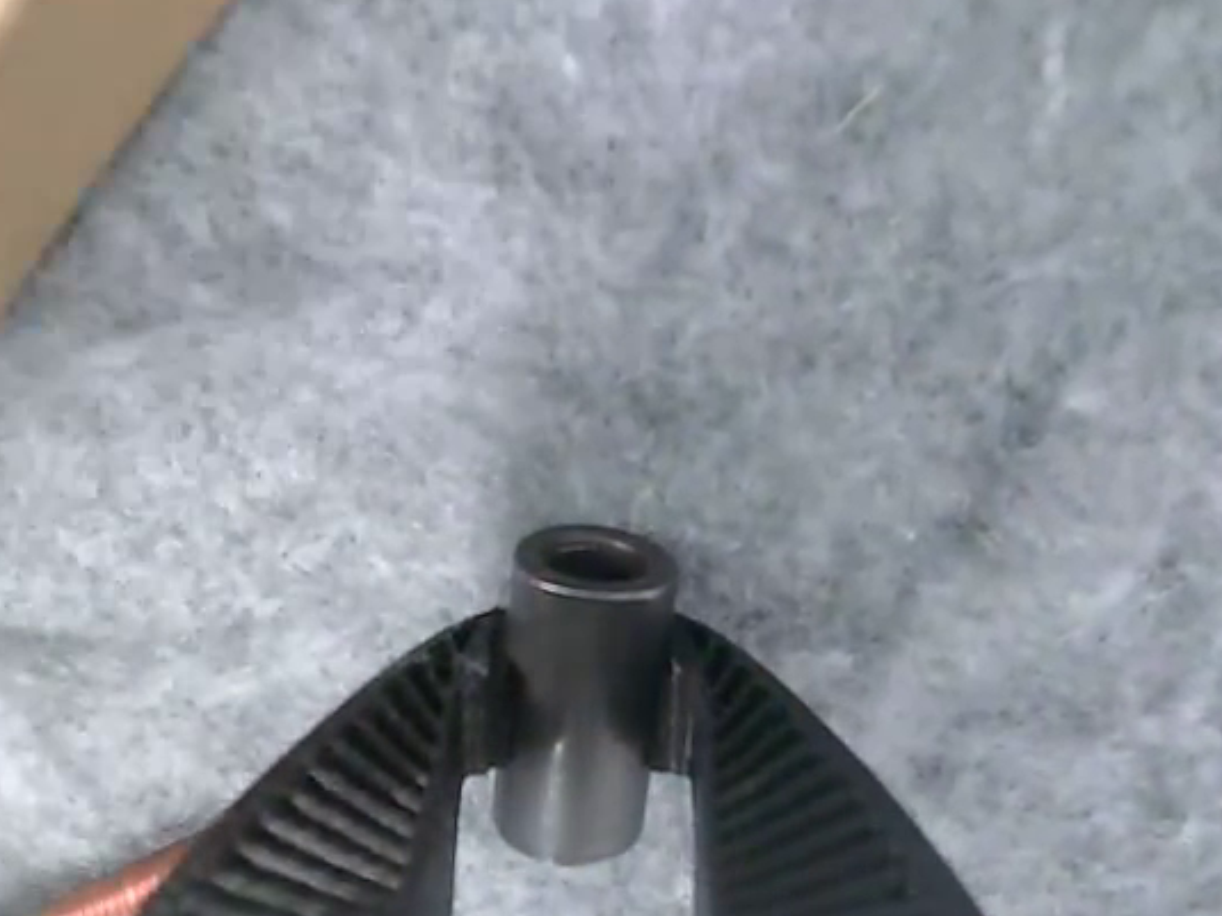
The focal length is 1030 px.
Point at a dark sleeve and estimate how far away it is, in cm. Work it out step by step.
Pixel: (585, 686)
Endpoints: (571, 526), (586, 862)
Size in the image = √((586 − 571)² + (862 − 526)²) = 336 px
Real size ≈ 3.8 cm
Distance from the camera = focal length × real size ÷ size in the image = 1030 × 3.8 ÷ 336 = 11.6 cm
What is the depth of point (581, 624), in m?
0.10
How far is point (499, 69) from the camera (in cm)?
10.5
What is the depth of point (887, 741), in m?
0.13
